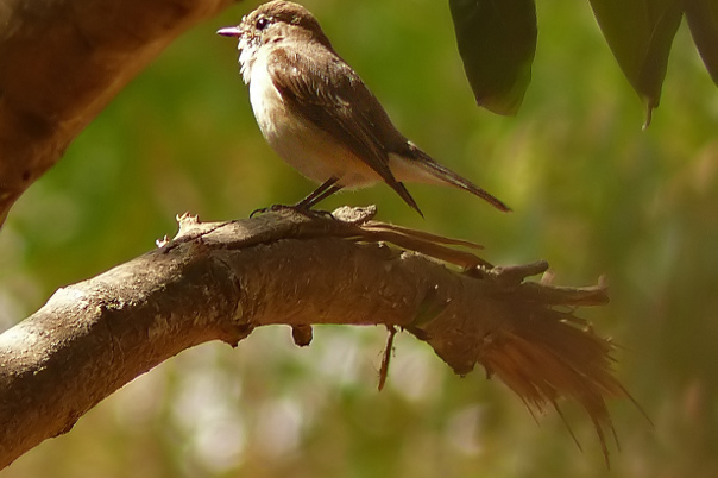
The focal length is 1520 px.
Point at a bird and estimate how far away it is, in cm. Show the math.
Location: (326, 109)
Endpoints: (235, 26), (509, 209)
Size in the image = sqrt((509 - 235)^2 + (209 - 26)^2) = 329 px
Physical size: about 11.7 cm
Depth = focal length * physical size / size in the image = 1520 * 11.7 / 329 = 54.1 cm
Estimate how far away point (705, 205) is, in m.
0.577
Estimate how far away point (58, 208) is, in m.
0.676
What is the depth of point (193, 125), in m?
0.691
